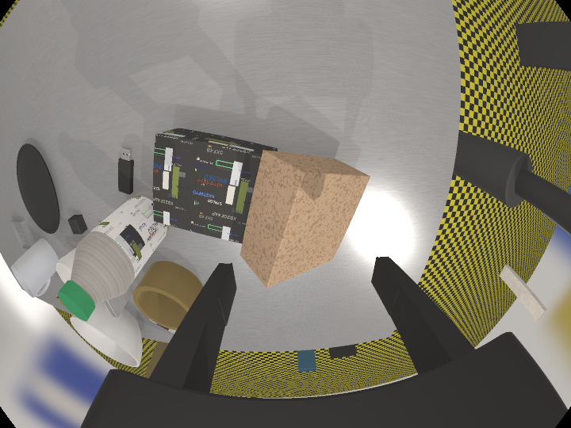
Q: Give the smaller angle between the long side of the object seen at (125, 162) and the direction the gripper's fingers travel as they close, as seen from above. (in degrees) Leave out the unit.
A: 70
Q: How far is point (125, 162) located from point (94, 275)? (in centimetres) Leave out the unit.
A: 12.4
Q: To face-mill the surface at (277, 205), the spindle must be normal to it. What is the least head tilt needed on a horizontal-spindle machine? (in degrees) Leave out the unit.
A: 38
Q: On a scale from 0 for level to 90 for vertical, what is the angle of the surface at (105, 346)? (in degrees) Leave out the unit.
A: 81
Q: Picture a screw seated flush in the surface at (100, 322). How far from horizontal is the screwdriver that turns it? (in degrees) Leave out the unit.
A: 8
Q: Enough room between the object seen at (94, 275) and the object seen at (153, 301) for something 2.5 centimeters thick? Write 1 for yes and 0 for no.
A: 1
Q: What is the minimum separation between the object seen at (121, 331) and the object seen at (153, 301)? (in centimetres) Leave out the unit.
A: 10.2
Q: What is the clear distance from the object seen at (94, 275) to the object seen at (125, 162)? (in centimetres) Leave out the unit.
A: 0.4
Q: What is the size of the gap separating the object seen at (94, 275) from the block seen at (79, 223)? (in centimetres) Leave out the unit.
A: 10.9
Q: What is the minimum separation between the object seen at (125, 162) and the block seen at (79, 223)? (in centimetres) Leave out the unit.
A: 10.8
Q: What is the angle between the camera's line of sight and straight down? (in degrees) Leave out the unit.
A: 28
